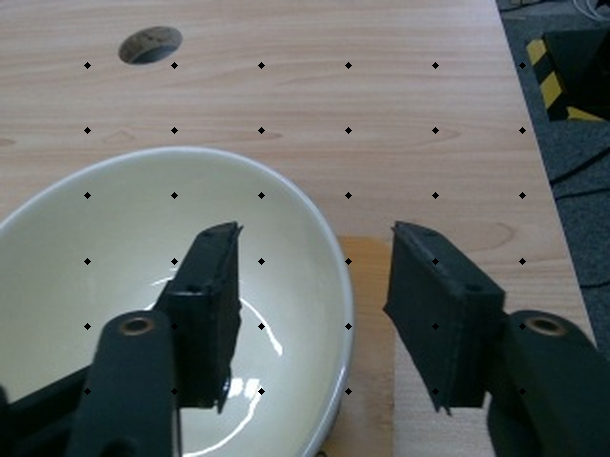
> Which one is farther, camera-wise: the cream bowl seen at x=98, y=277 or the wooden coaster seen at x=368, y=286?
Of the cream bowl seen at x=98, y=277 and the wooden coaster seen at x=368, y=286, the one sitting further away is the wooden coaster.
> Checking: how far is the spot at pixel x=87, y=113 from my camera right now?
Seen from the camera, the spot at pixel x=87, y=113 lies at a depth of 0.266 m.
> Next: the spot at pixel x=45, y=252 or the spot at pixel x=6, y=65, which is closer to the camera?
Between the spot at pixel x=6, y=65 and the spot at pixel x=45, y=252, the nearer to the camera turns out to be the spot at pixel x=45, y=252.
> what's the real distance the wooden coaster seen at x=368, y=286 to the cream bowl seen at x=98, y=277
Between the wooden coaster seen at x=368, y=286 and the cream bowl seen at x=98, y=277, the distance is 0.111 m.
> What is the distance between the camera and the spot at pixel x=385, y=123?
The camera is separated from the spot at pixel x=385, y=123 by 0.239 m.
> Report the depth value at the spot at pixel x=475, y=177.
The spot at pixel x=475, y=177 has a depth from the camera of 0.212 m.
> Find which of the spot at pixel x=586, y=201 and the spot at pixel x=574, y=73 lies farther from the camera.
Of the spot at pixel x=586, y=201 and the spot at pixel x=574, y=73, the more remote from the camera is the spot at pixel x=574, y=73.
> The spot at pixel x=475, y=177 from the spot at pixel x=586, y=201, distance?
The distance of the spot at pixel x=475, y=177 from the spot at pixel x=586, y=201 is about 0.872 m.
